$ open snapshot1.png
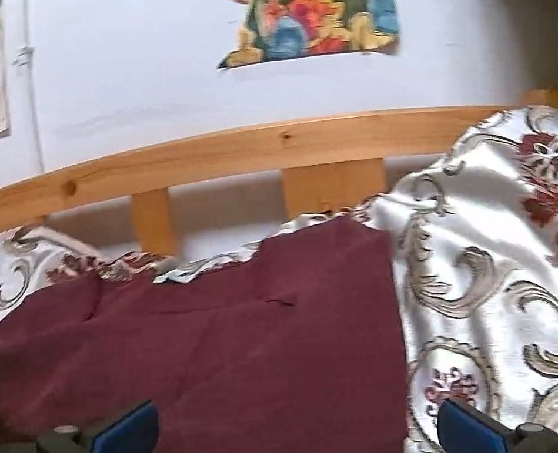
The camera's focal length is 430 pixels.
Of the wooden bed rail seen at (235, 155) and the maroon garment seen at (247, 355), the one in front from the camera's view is the maroon garment.
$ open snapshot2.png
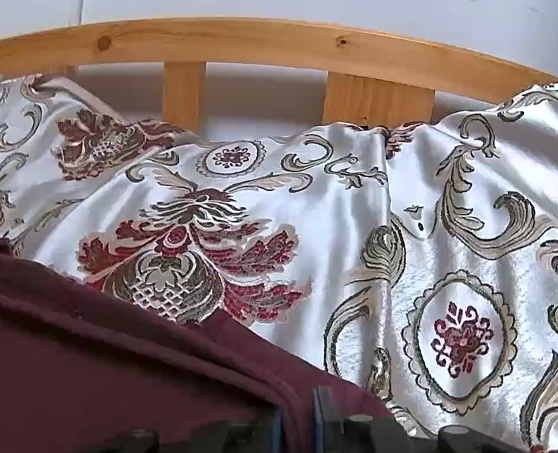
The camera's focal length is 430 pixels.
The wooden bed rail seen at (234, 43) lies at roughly 0.46 meters from the camera.
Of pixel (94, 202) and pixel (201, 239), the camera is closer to pixel (201, 239).
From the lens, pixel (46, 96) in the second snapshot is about 0.48 meters away.
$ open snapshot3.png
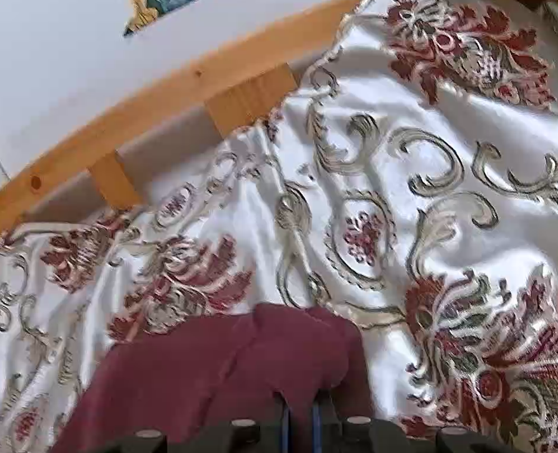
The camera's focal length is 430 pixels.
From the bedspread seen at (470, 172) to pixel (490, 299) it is 0.11 meters.
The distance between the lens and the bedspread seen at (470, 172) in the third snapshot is 0.27 meters.
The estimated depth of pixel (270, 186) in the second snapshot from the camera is 0.36 meters.
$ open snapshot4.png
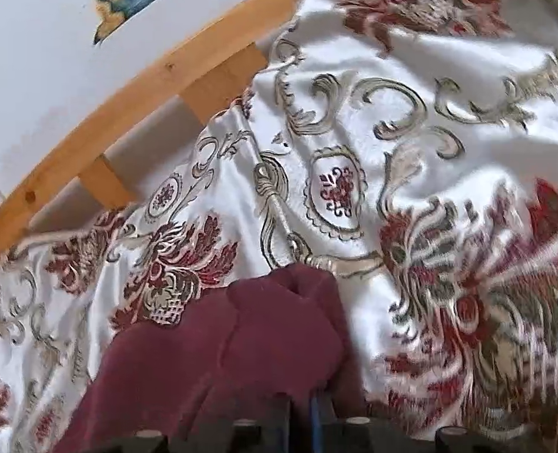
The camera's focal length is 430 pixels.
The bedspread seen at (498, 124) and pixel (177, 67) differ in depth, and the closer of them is the bedspread seen at (498, 124).
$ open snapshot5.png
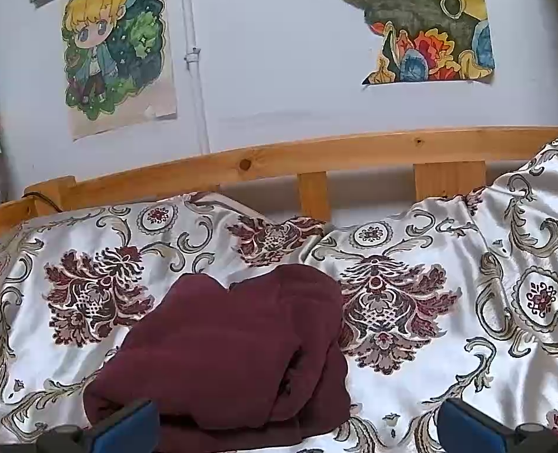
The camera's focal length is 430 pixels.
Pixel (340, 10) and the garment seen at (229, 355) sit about 0.64 meters from each other.
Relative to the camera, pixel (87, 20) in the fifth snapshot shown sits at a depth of 0.81 meters.
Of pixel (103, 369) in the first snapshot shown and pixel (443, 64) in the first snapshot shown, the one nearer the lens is pixel (103, 369) in the first snapshot shown.
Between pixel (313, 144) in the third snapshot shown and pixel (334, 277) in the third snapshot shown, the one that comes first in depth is pixel (334, 277) in the third snapshot shown.
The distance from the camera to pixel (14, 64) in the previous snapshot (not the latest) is 0.57 meters.
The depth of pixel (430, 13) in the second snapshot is 0.48 meters.
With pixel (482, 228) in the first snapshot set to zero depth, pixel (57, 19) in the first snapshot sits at 0.26 meters.
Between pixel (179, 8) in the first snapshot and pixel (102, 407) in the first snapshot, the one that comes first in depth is pixel (102, 407) in the first snapshot.
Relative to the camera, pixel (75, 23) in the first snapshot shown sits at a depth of 0.55 meters.
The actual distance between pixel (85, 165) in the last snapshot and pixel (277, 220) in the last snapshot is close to 0.45 meters.
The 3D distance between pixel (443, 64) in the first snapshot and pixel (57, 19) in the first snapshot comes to 0.56 meters.
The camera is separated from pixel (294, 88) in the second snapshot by 0.49 meters.
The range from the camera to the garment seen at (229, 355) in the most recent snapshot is 0.32 meters.
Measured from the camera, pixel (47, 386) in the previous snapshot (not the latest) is 0.41 meters away.
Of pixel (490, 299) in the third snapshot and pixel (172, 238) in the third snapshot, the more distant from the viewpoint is pixel (172, 238) in the third snapshot.
